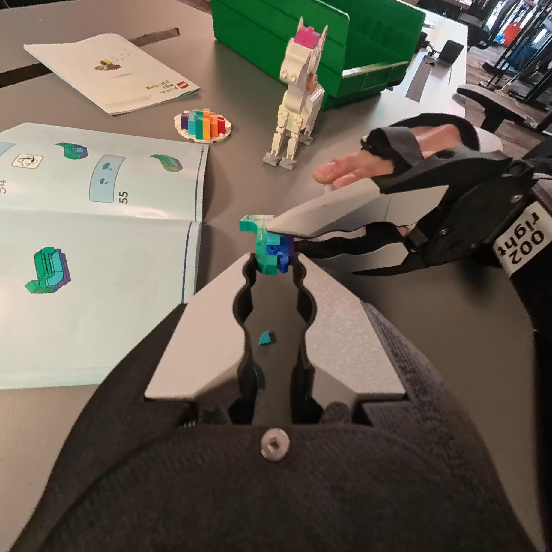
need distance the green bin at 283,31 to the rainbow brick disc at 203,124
about 8.0 in
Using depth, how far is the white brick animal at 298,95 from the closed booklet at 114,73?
about 10.2 in
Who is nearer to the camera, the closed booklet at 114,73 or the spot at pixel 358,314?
the spot at pixel 358,314
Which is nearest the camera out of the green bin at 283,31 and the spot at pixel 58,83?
the spot at pixel 58,83
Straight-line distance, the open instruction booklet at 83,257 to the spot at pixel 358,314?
about 6.8 in
